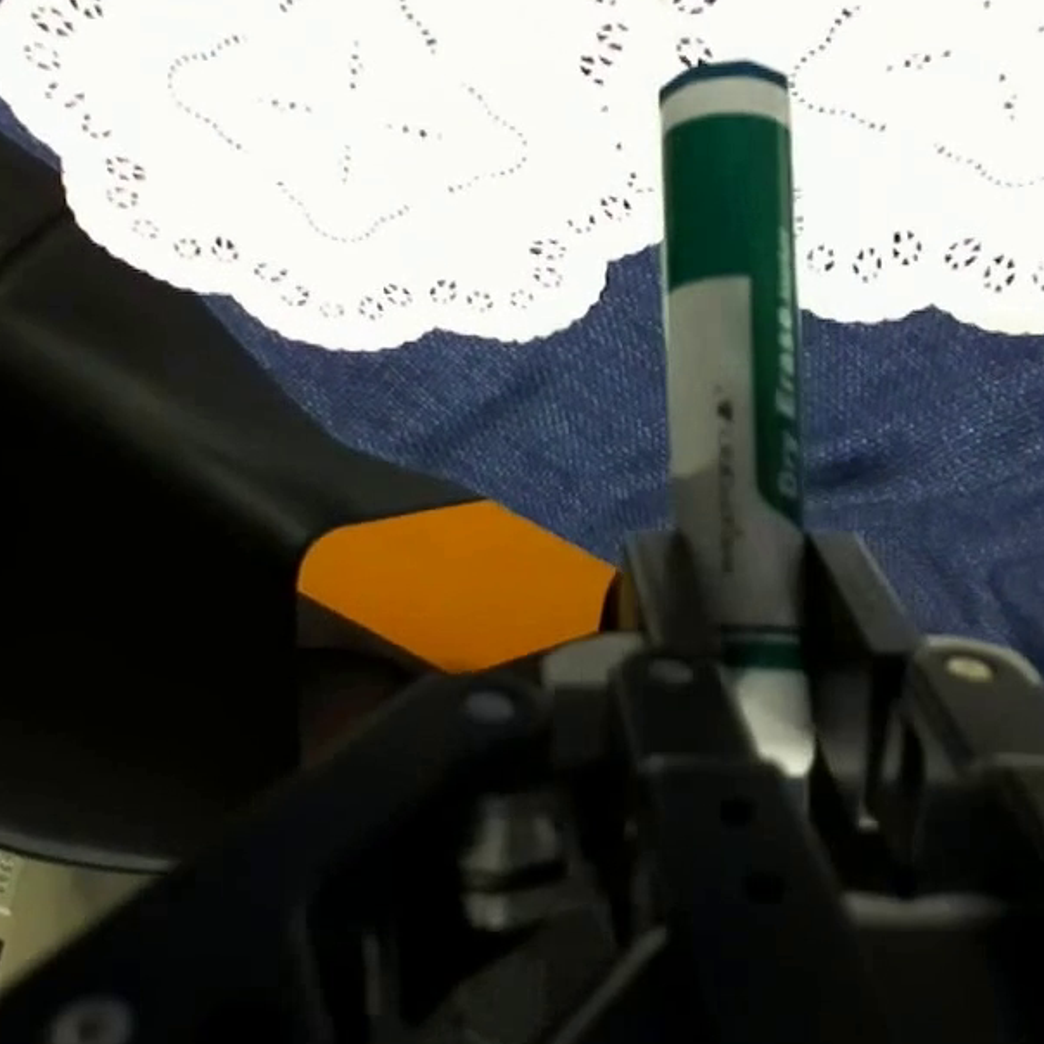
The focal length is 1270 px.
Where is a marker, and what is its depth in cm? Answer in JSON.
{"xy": [726, 106], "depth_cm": 17.4}
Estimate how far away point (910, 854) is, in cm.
12.7
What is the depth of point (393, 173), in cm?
46.6
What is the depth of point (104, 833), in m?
0.967
